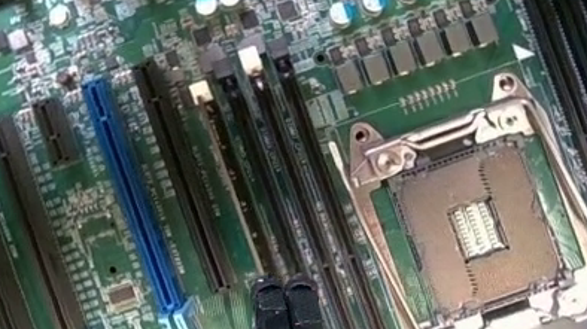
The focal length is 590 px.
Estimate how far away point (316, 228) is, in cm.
21.7
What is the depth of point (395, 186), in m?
0.215
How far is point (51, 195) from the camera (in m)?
0.228
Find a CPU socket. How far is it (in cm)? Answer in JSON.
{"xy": [478, 219], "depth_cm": 21.6}
